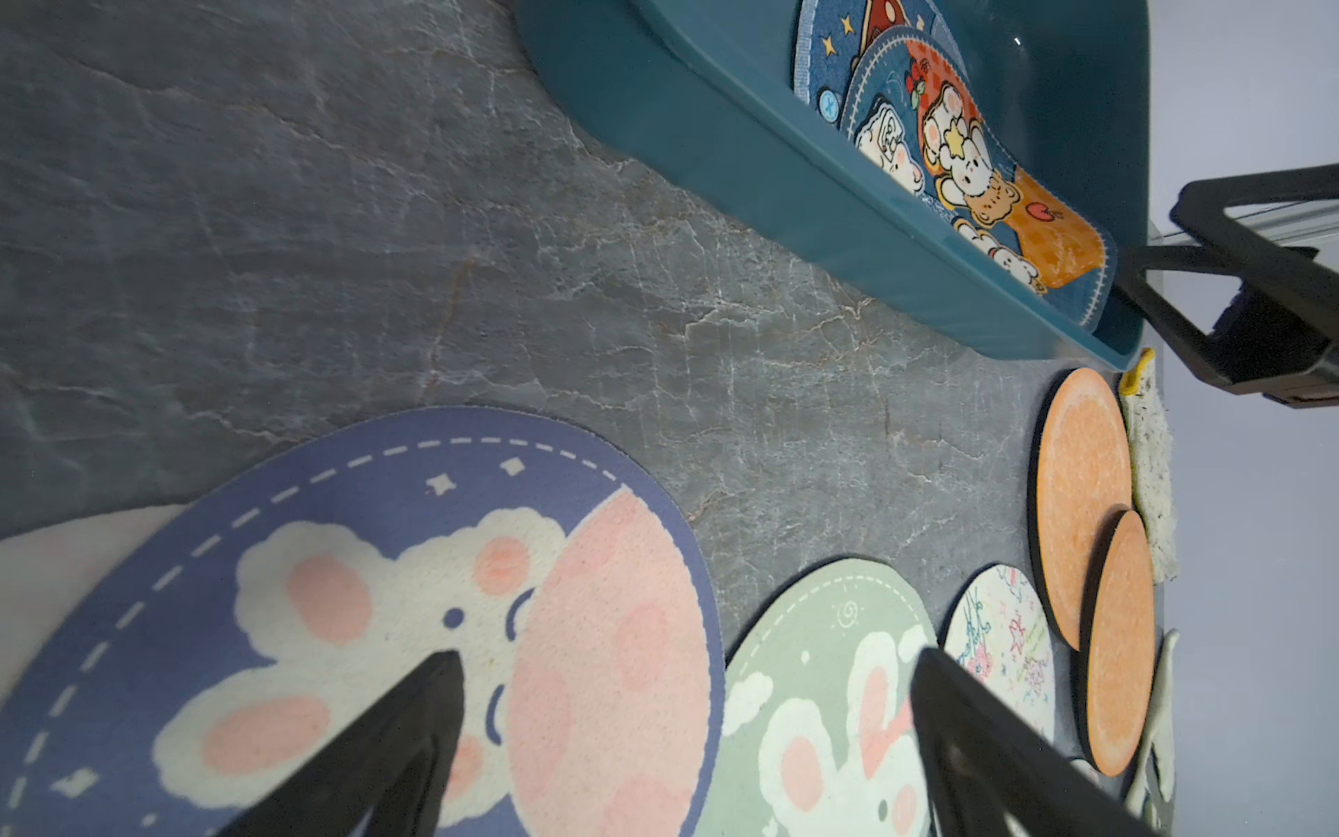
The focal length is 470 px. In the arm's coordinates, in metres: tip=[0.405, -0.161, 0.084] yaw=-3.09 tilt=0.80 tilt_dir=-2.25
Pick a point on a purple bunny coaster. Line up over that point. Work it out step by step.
Purple bunny coaster: at (362, 579)
Going straight down, the gripper lands at: (561, 603)
Gap right in the picture ≈ -0.052 m
Gap up in the picture ≈ 0.014 m
Picture right, in the arm's axes = (cos(yaw), sin(yaw)) = (cos(-3.09), sin(-3.09)) = (-0.999, -0.052)
Picture up, in the arm's axes = (-sin(yaw), cos(yaw)) = (0.052, -0.999)
Move = gap right × picture right + gap up × picture up = -0.052 × (-0.999, -0.052) + 0.014 × (0.052, -0.999) = (0.053, -0.011) m
Goal = tip + move = (0.405, -0.161) + (0.053, -0.011) = (0.458, -0.172) m
Length of the move = √(0.053² + (-0.011)²) = 0.054 m
Lined up before the move (within 0.02 m)? 0.054 ≥ 0.02, so no
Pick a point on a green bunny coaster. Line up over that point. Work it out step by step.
Green bunny coaster: at (820, 690)
Going straight down, the gripper lands at: (561, 603)
Gap right in the picture ≈ 0.123 m
Gap up in the picture ≈ -0.056 m
Picture right, in the arm's axes = (cos(yaw), sin(yaw)) = (cos(-3.09), sin(-3.09)) = (-0.999, -0.052)
Picture up, in the arm's axes = (-sin(yaw), cos(yaw)) = (0.052, -0.999)
Move = gap right × picture right + gap up × picture up = 0.123 × (-0.999, -0.052) + (-0.056) × (0.052, -0.999) = (-0.126, 0.050) m
Goal = tip + move = (0.405, -0.161) + (-0.126, 0.050) = (0.279, -0.111) m
Length of the move = √((-0.126)² + 0.050²) = 0.136 m
Lined up before the move (within 0.02 m)? 0.136 ≥ 0.02, so no
